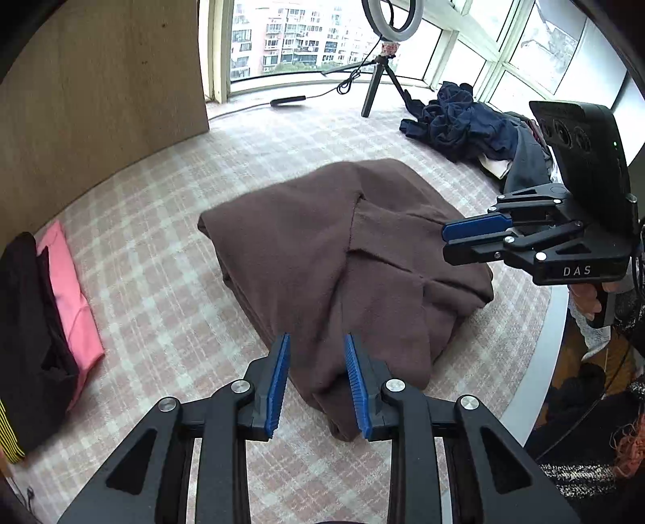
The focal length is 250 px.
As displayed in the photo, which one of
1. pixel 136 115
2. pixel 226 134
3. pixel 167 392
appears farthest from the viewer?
pixel 226 134

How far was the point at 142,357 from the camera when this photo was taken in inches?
6.46

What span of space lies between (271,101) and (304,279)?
1.344 feet

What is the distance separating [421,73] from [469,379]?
1.06 metres

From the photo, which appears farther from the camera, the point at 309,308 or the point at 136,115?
the point at 136,115

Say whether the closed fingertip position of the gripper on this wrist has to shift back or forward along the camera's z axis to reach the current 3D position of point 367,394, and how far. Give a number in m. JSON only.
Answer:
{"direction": "back", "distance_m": 0.054}

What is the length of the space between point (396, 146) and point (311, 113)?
0.565ft

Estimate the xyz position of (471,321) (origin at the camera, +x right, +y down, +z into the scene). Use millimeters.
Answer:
(169, 54, 234)

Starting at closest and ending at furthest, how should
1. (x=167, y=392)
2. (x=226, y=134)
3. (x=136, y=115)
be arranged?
1. (x=167, y=392)
2. (x=136, y=115)
3. (x=226, y=134)

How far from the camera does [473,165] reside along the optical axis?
423 mm

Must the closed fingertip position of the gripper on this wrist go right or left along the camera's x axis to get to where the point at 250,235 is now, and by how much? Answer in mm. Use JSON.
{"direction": "left", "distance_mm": 50}

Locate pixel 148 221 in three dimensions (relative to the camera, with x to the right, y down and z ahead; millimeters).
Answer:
(-195, -59, 230)

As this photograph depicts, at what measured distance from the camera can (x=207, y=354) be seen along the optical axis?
7.07 inches

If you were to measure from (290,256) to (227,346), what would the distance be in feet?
0.30

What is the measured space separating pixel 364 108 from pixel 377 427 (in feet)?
1.75

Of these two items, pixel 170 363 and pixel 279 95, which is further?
pixel 279 95

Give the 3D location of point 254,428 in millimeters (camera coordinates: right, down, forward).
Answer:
(-20, 47, 63)

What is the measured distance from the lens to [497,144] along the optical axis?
35.5 cm

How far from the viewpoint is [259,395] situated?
0.07 metres

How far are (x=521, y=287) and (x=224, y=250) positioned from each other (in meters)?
0.39

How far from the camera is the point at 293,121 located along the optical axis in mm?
373

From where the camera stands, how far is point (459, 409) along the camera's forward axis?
0.204 feet

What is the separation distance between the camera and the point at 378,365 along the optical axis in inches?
3.69

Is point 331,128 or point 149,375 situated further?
point 331,128

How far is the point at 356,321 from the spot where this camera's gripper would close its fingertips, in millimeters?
42

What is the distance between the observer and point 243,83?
41.4cm

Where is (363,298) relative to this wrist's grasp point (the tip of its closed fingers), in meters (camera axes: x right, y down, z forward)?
(0.031, -0.017, 0.041)
